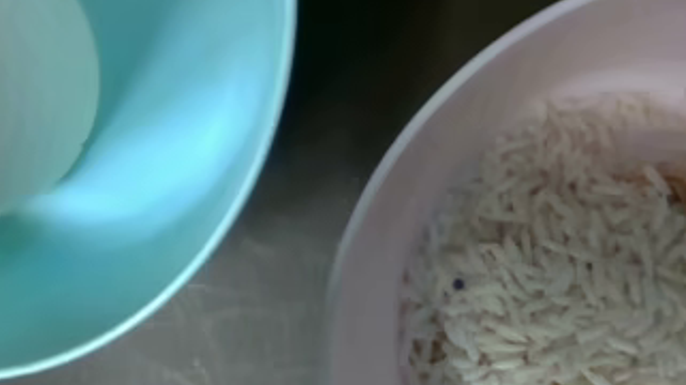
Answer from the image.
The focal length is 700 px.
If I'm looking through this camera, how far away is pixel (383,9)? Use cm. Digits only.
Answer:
14.2
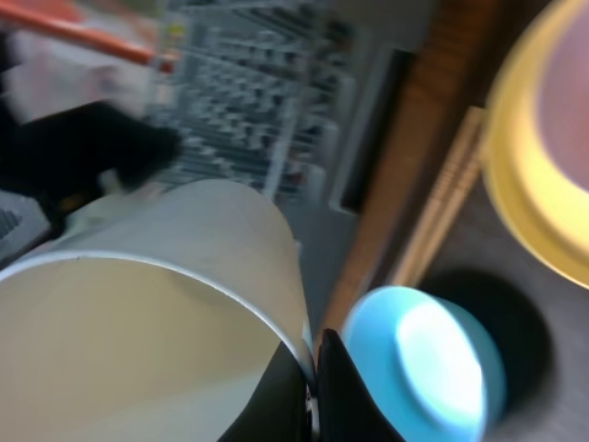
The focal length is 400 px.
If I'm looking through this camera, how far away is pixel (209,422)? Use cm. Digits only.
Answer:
12.4
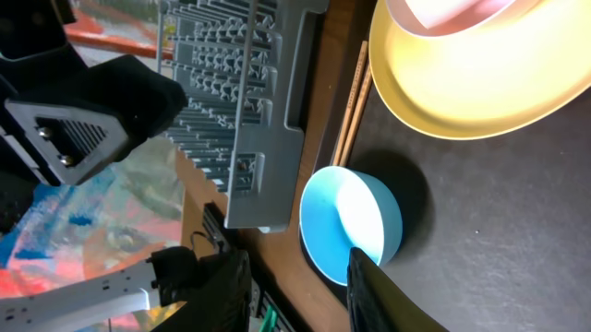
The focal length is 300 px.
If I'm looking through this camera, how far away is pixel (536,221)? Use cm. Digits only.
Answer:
20.5
